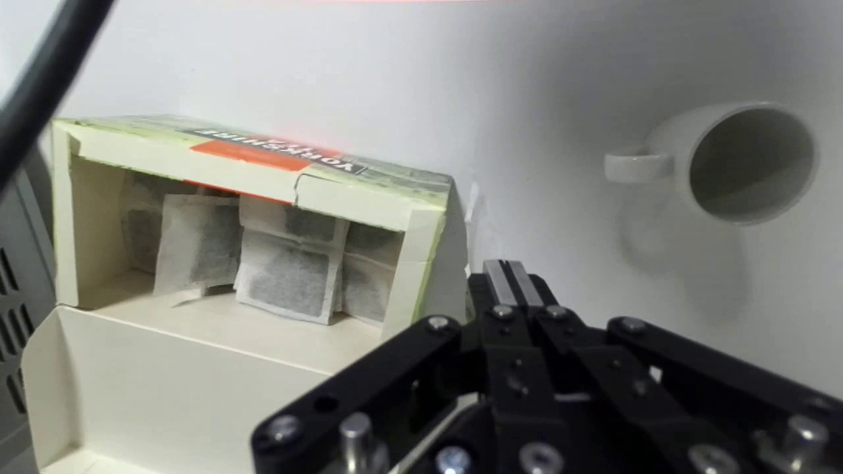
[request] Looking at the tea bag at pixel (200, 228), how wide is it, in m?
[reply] 0.062
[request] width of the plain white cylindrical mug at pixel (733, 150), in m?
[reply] 0.066
